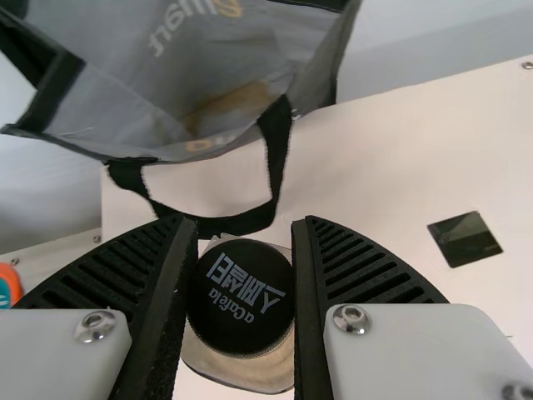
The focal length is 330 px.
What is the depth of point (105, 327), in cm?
6.6
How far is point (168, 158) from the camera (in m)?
0.232
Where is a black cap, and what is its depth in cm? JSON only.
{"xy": [241, 287], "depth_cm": 10.7}
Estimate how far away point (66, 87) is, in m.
0.244
